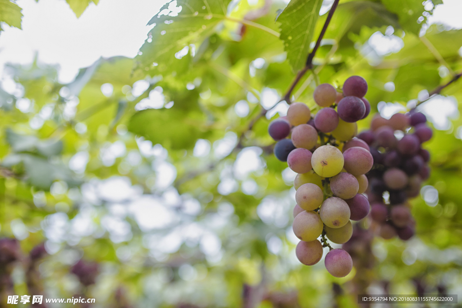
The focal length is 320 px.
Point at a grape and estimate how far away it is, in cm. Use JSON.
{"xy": [327, 161], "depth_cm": 19.6}
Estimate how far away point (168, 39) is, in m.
0.264
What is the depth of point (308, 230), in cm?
19.3
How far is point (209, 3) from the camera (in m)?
0.260
